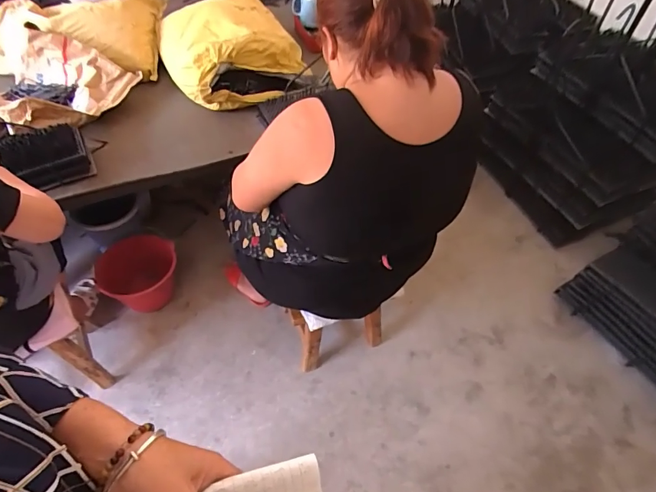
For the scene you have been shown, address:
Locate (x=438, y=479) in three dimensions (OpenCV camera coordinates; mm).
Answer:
(321, 701, 1270)

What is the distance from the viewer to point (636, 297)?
1.470 metres

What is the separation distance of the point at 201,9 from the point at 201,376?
52.99 inches

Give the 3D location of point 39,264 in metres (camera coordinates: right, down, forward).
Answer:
(-0.786, 0.049, 1.038)

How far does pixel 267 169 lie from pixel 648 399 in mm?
1507

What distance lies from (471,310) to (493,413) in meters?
0.375

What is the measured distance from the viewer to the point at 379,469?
1261 millimetres

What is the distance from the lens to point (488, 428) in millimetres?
1363

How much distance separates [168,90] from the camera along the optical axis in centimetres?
149.9

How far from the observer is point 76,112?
4.063ft

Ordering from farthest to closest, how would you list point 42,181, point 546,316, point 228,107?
point 546,316 > point 228,107 > point 42,181

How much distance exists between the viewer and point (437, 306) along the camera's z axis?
5.375 feet

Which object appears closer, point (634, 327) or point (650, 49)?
point (634, 327)

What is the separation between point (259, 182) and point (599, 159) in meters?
1.361

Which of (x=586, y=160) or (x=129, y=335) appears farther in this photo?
(x=586, y=160)

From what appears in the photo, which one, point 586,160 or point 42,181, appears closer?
point 42,181

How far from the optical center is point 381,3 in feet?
2.341

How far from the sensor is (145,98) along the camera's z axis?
1.481 meters

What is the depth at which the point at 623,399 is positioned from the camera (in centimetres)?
148.4

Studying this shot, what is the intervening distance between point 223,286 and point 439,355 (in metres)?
0.832

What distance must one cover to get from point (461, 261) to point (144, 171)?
4.155ft

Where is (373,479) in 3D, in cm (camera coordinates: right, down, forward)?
(12.9, 69.7, 124.4)

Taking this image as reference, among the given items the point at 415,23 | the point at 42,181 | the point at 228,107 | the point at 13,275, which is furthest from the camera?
the point at 228,107
